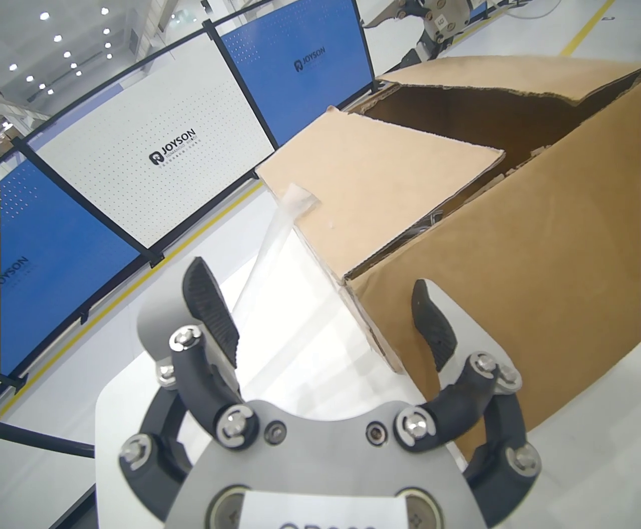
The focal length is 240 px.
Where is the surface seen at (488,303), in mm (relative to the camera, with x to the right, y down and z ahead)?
(93, 22, 136)

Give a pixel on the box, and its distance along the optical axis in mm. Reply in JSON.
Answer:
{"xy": [502, 249], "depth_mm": 135}

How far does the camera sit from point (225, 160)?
2.091 m

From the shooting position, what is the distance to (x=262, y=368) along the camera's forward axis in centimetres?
30.0

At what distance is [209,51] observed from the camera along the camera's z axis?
169.6cm

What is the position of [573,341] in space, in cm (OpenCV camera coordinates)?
(15.6, 4.9, 14.0)

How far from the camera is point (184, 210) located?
2.049 metres

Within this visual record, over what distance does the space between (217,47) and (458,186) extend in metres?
2.423

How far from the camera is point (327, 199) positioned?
187 millimetres

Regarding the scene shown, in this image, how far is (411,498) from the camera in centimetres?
4.8

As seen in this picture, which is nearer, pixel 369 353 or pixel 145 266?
pixel 369 353

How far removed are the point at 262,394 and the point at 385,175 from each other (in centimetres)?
26.9

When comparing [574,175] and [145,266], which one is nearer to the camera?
[574,175]

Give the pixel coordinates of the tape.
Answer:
[274, 249]

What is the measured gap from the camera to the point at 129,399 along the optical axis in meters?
0.347

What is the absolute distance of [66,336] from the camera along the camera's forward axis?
1.801 m

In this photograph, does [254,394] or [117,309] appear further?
[117,309]

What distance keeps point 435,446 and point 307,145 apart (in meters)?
0.271

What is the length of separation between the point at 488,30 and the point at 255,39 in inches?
125.01
